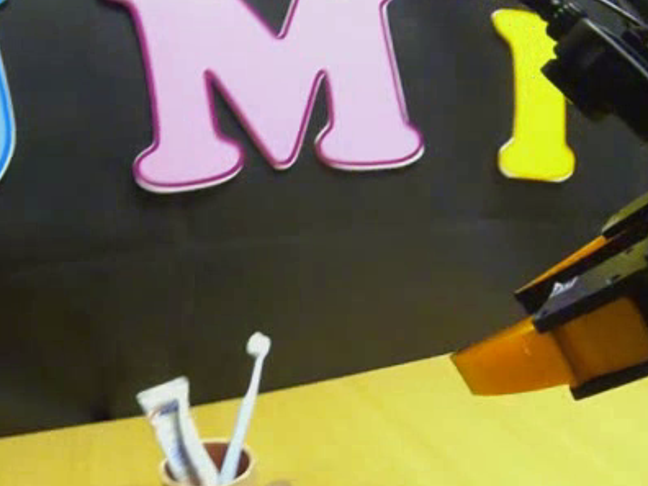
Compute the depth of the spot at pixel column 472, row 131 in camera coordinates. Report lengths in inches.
27.5 inches
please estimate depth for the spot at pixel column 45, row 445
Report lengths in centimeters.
54.4 centimeters
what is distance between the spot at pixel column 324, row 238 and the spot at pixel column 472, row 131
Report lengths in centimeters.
28.1 centimeters
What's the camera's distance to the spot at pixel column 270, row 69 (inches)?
21.9 inches
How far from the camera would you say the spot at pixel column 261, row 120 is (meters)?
0.565 meters
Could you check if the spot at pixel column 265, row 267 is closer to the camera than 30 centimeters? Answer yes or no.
no
